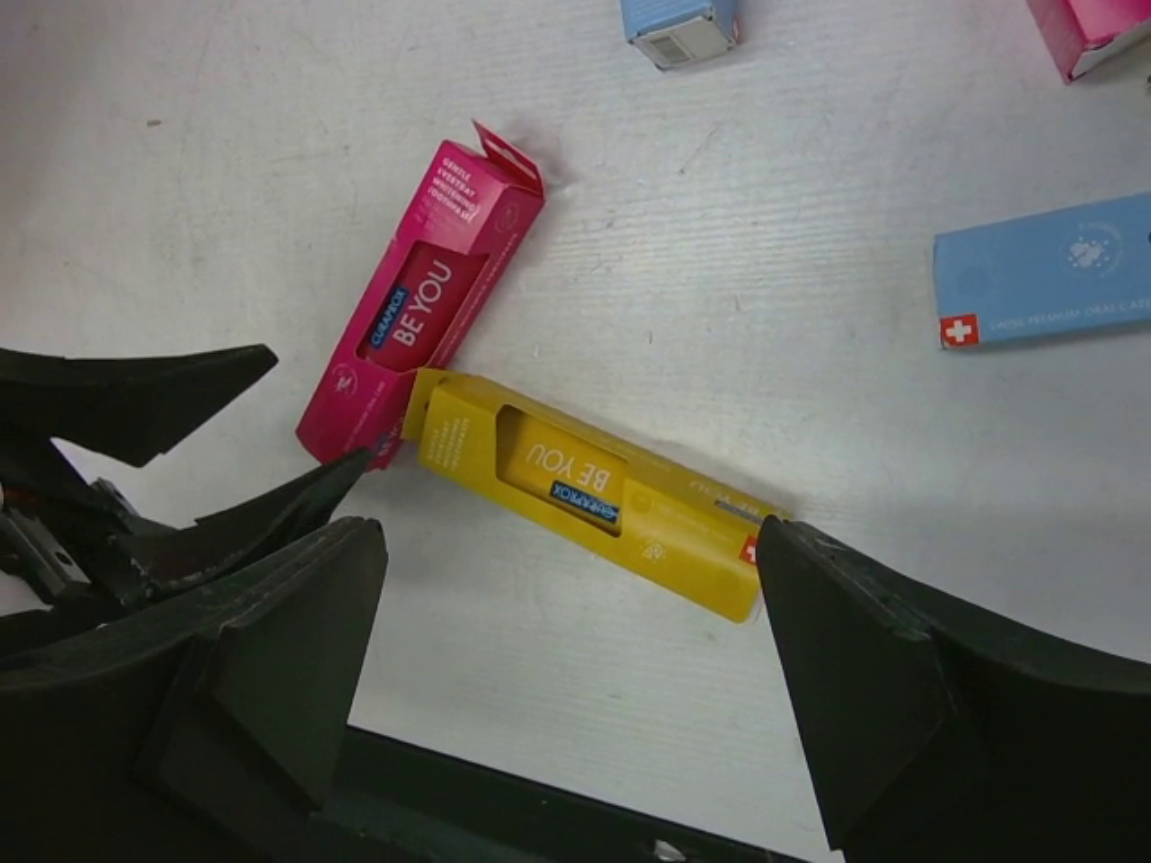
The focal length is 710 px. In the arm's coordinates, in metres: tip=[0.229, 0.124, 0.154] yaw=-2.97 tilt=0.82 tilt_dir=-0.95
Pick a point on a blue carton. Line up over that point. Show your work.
Blue carton: at (1065, 270)
Where the gripper would land: (722, 423)
Error right in the picture ≈ 0.108 m
Error up in the picture ≈ 0.057 m
Picture right, in the arm's axes = (cos(yaw), sin(yaw)) = (cos(-2.97), sin(-2.97)) = (-0.985, -0.171)
Picture up, in the arm's axes = (-sin(yaw), cos(yaw)) = (0.171, -0.985)
Move = error right × picture right + error up × picture up = 0.108 × (-0.985, -0.171) + 0.057 × (0.171, -0.985) = (-0.097, -0.075) m
Target = tip + move = (0.229, 0.124) + (-0.097, -0.075) = (0.132, 0.049) m
Length of the move = √((-0.097)² + (-0.075)²) = 0.123 m
Lined up before the move (within 0.02 m)? 0.123 ≥ 0.02, so no
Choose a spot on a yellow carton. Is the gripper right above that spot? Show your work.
Yellow carton: at (673, 525)
Where the gripper would land: (722, 423)
Error right in the picture ≈ -0.009 m
Error up in the picture ≈ -0.036 m
Picture right, in the arm's axes = (cos(yaw), sin(yaw)) = (cos(-2.97), sin(-2.97)) = (-0.985, -0.171)
Picture up, in the arm's axes = (-sin(yaw), cos(yaw)) = (0.171, -0.985)
Move = error right × picture right + error up × picture up = -0.009 × (-0.985, -0.171) + (-0.036) × (0.171, -0.985) = (0.003, 0.037) m
Target = tip + move = (0.229, 0.124) + (0.003, 0.037) = (0.232, 0.161) m
Length of the move = √(0.003² + 0.037²) = 0.037 m
Lined up (within 0.02 m)? 0.037 ≥ 0.02, so no
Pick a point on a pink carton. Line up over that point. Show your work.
Pink carton: at (477, 202)
Where the gripper would land: (722, 423)
Error right in the picture ≈ -0.096 m
Error up in the picture ≈ 0.089 m
Picture right, in the arm's axes = (cos(yaw), sin(yaw)) = (cos(-2.97), sin(-2.97)) = (-0.985, -0.171)
Picture up, in the arm's axes = (-sin(yaw), cos(yaw)) = (0.171, -0.985)
Move = error right × picture right + error up × picture up = -0.096 × (-0.985, -0.171) + 0.089 × (0.171, -0.985) = (0.110, -0.071) m
Target = tip + move = (0.229, 0.124) + (0.110, -0.071) = (0.339, 0.053) m
Length of the move = √(0.110² + (-0.071)²) = 0.131 m
Lined up before the move (within 0.02 m)? 0.131 ≥ 0.02, so no
